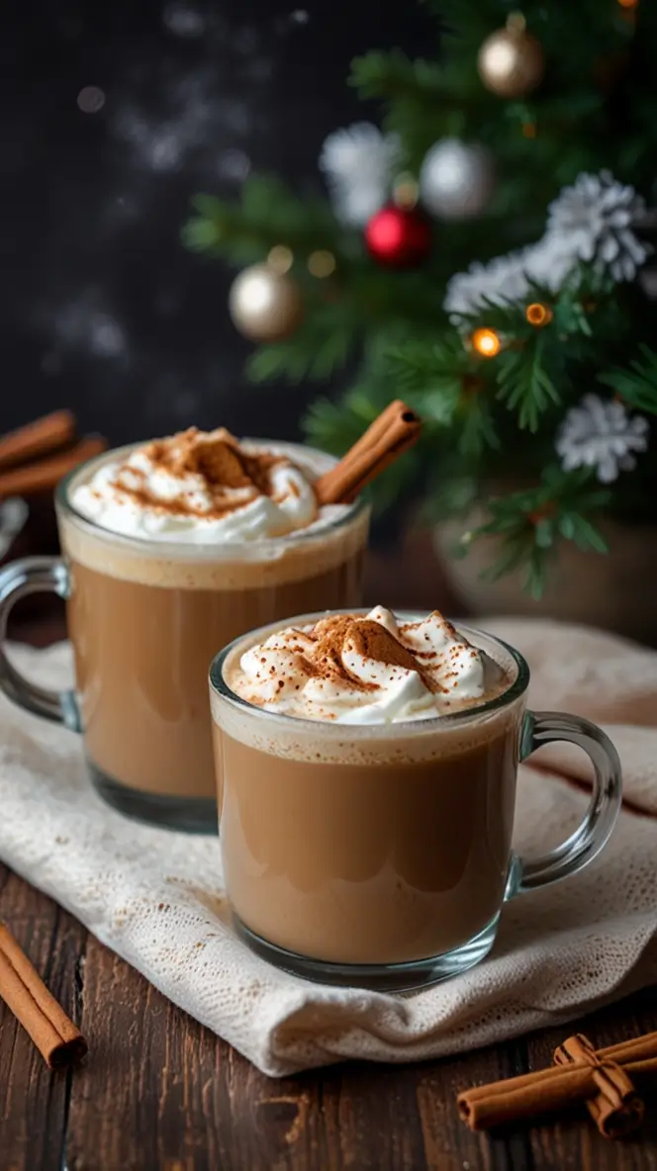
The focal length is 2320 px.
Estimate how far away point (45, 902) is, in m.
0.75
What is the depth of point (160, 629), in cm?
75.1
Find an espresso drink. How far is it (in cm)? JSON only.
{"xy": [186, 596], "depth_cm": 74.3}
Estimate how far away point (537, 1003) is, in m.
0.68
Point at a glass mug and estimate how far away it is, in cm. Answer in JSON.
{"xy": [385, 828], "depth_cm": 66.2}
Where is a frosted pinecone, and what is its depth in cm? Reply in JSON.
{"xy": [598, 226], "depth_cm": 82.8}
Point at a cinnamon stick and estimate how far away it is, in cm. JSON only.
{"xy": [370, 454], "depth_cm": 76.5}
